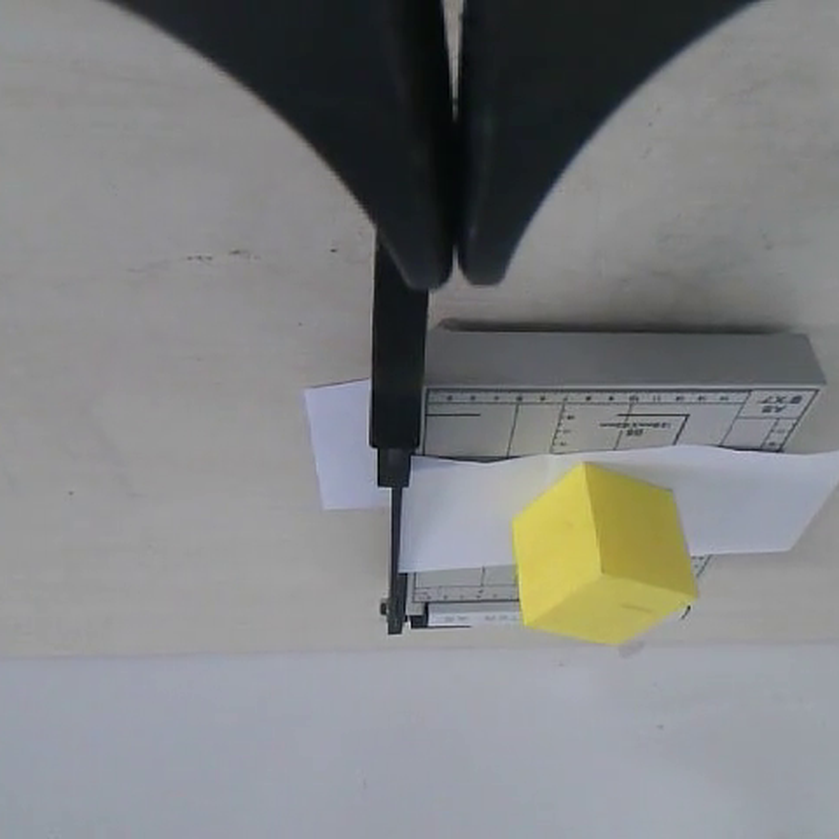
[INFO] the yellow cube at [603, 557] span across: 3.2 in.
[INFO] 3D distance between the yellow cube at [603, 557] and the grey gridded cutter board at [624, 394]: 2.8 in.
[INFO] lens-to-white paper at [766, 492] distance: 17.3 in.
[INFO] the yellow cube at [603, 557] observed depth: 14.9 in.
